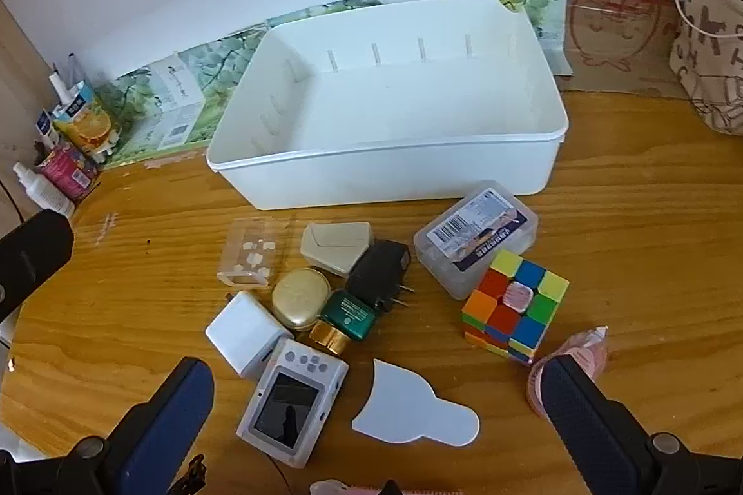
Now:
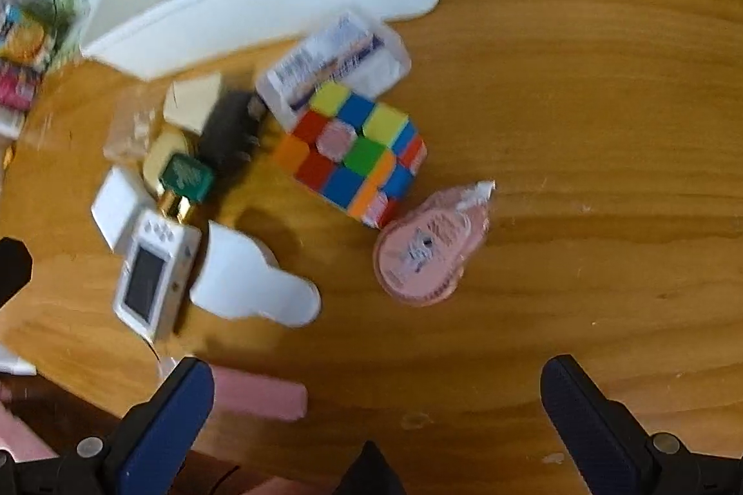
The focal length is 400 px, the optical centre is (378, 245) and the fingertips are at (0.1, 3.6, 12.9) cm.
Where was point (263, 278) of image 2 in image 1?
[432, 407]
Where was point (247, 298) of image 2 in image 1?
[415, 426]
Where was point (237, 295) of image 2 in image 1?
[404, 423]
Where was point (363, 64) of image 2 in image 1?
[513, 234]
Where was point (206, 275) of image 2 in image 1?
[368, 405]
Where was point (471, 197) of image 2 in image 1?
[593, 338]
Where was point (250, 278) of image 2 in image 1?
[420, 407]
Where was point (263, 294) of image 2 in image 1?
[433, 420]
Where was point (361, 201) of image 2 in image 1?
[539, 341]
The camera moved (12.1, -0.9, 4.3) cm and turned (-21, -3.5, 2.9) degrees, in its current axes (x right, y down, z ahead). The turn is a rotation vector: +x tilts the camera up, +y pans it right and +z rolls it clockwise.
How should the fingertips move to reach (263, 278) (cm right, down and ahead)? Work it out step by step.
Same point in image 1: (432, 407)
Lens distortion: small
Without the rotation = (432, 407) rotated by (21, 3.5, -2.9) degrees = (457, 250)
Parallax in x = 457 - 263 = 194 px
Pixels from centre = 457 - 378 = 79 px
Depth = (focal length * move right - pixels from centre * move ahead) / parallax = (400 * 12.1 - 79 * 4.3) / 194 = (4840 - 339.7) / 194 = 4500.3 / 194 = 23.2 cm
Right of the camera ≈ -6.9 cm
Down from the camera ≈ 2.0 cm
Offset = (right, down, depth) - fingertips = (-6.9, 2.0, 23.2) - (0.1, 3.6, 12.9) = (-7.0, -1.6, 10.3) cm
Between the fingers? no
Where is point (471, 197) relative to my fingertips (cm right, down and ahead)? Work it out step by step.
Same point in image 1: (593, 338)
Lens distortion: too large to triangulate
Depth ≈ 20.0 cm
Right of the camera ≈ 4.8 cm
Down from the camera ≈ -2.5 cm
Offset = (right, down, depth) - fingertips = (4.8, -2.5, 20.0) - (0.1, 3.6, 12.9) = (4.7, -6.1, 7.1) cm
Between the fingers? no
